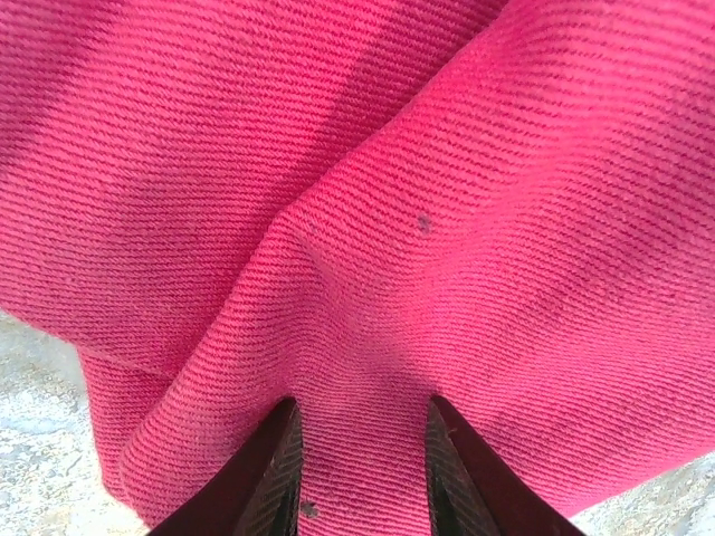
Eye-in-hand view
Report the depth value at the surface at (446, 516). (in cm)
7.9
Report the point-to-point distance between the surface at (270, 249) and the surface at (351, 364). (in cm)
3.0
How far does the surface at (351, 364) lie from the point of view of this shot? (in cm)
9.3
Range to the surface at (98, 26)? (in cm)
7.1
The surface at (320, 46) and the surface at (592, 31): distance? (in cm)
4.4
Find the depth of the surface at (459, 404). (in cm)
9.8
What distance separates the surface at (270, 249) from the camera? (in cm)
8.3
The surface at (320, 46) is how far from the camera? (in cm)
7.8
